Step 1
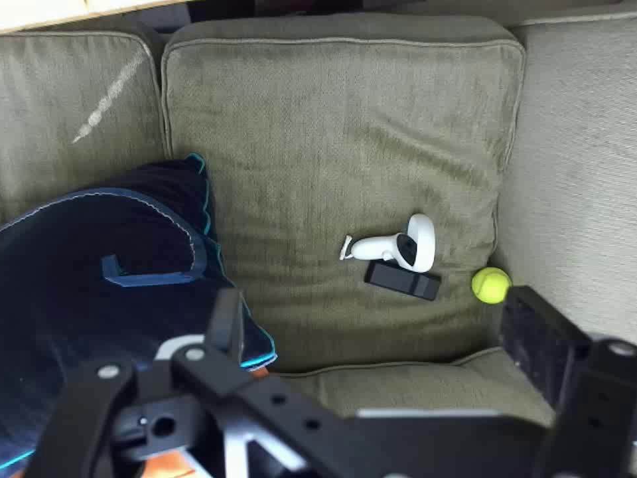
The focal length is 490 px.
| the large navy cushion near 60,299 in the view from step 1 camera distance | 47.3 centimetres |
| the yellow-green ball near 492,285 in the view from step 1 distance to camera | 85.6 centimetres |
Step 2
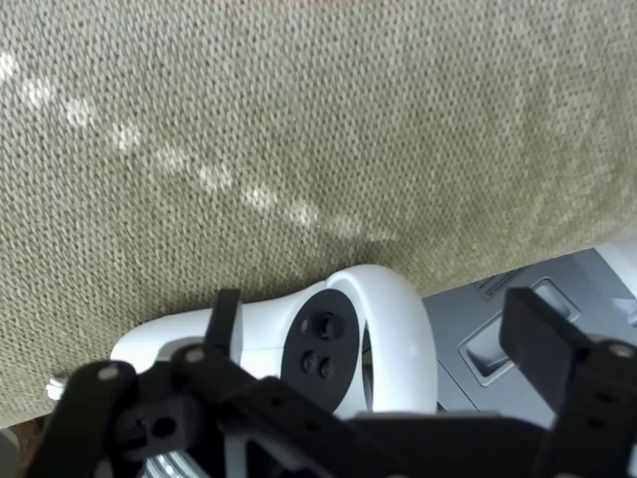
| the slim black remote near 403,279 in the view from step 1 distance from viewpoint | 84.9 centimetres |
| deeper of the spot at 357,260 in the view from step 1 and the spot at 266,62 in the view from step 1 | The spot at 357,260 in the view from step 1 |
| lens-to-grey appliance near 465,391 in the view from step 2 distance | 50.6 centimetres |
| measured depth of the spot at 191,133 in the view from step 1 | 74.5 centimetres |
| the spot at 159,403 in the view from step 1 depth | 10.8 centimetres |
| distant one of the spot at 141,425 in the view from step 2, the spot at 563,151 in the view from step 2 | The spot at 563,151 in the view from step 2 |
